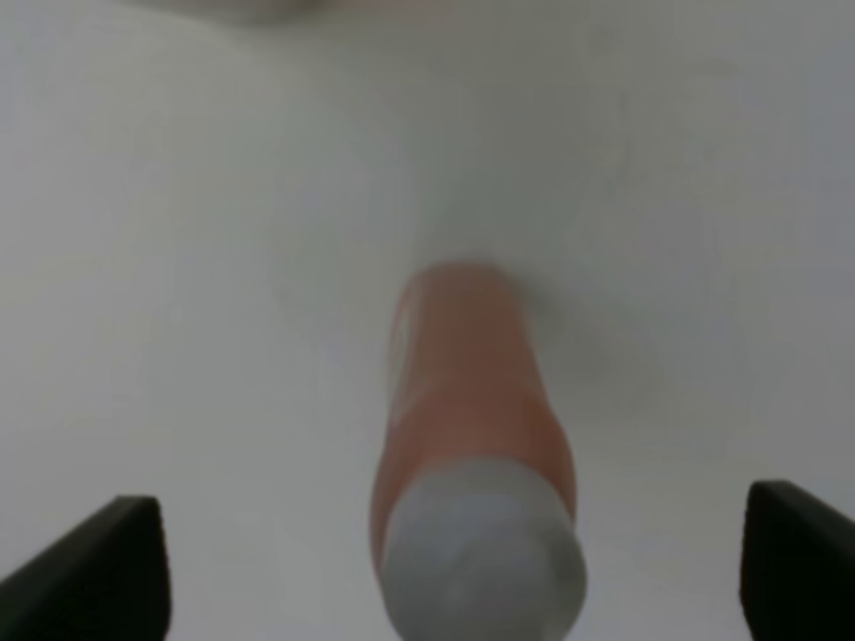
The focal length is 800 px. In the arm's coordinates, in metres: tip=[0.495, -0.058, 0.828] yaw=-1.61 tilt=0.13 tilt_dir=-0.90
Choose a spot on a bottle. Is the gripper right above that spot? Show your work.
Bottle: pixel (469, 402)
Spot straight below the gripper: (458, 531)
Gap right in the picture ≈ 0.003 m
Gap up in the picture ≈ 0.016 m
Picture right, in the arm's axes = (cos(yaw), sin(yaw)) = (cos(-1.61), sin(-1.61)) = (-0.039, -0.999)
Picture up, in the arm's axes = (-sin(yaw), cos(yaw)) = (0.999, -0.039)
Move = gap right · picture right + gap up · picture up = 0.003 · (-0.039, -0.999) + 0.016 · (0.999, -0.039) = (0.016, -0.004) m
Goal = tip + move = (0.495, -0.058) + (0.016, -0.004) = (0.511, -0.062) m
Distance to move = √(0.016² + (-0.004)²) = 0.016 m
Lined up (within 0.02 m)? 0.016 < 0.02, so yes
